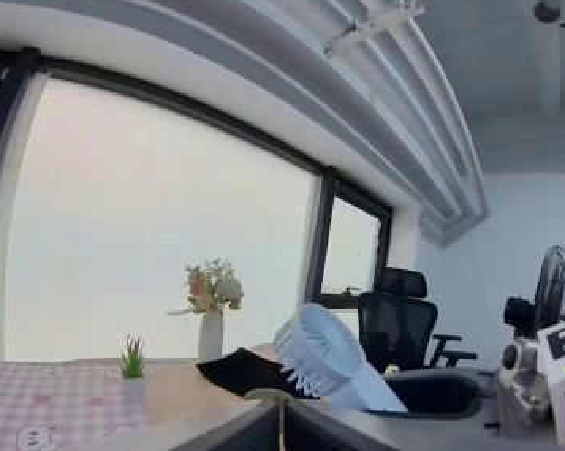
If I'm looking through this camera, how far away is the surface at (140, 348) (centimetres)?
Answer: approximately 44.7 cm
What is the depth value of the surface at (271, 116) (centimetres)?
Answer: approximately 116.4 cm
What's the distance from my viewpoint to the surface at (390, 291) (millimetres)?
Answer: approximately 1424 mm
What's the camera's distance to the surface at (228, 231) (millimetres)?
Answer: approximately 1225 mm
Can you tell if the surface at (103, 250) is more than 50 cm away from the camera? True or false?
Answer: true
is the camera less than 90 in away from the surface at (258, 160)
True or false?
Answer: true
